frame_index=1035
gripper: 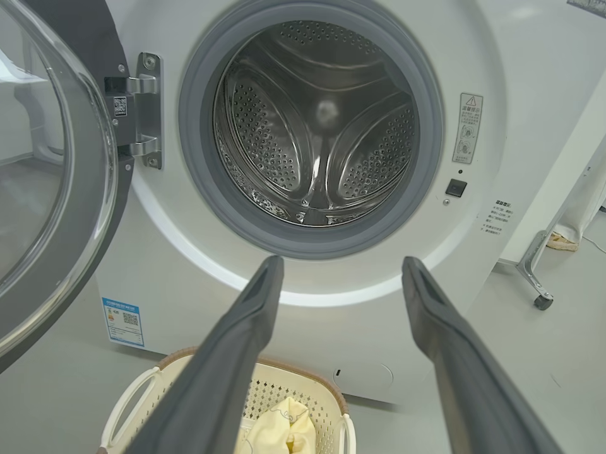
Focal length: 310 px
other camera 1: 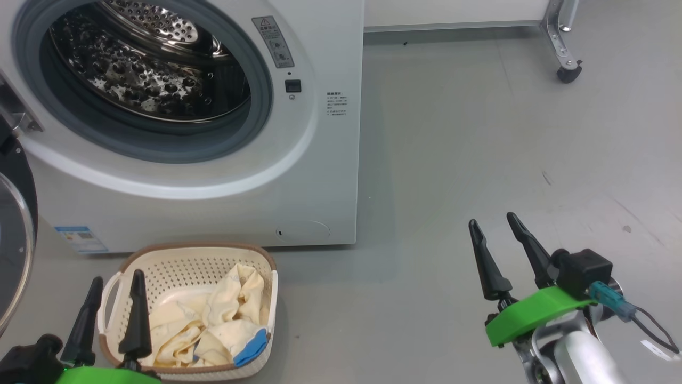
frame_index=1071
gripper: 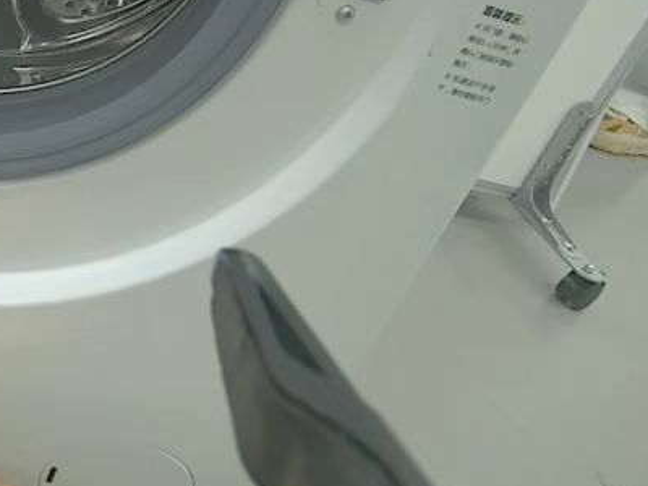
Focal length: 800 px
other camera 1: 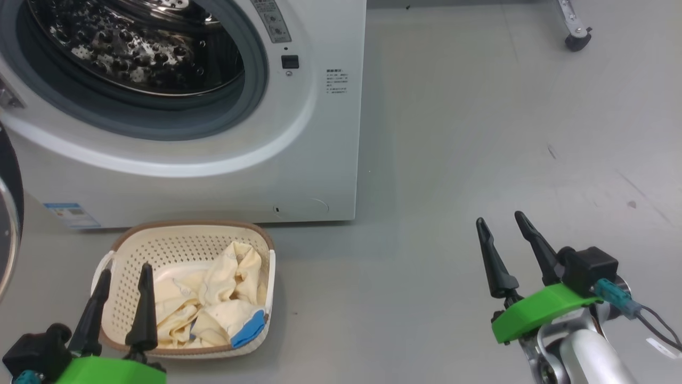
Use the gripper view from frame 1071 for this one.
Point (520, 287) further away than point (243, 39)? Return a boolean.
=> true
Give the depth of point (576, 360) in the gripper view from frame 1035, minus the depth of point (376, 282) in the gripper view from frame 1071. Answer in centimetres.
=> 32.6 cm
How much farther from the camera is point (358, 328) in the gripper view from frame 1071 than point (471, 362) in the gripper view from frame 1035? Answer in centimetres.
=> 44.4 cm
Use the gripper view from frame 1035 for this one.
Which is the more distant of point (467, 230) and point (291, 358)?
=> point (291, 358)
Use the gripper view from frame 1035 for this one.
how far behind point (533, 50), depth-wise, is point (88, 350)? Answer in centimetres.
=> roughly 33.2 cm
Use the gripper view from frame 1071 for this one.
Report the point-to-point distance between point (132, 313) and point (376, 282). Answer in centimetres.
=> roughly 14.0 cm
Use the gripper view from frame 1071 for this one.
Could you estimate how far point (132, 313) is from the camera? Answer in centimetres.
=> roughly 46.9 cm
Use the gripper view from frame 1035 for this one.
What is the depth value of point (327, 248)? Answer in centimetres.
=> roughly 46.2 cm
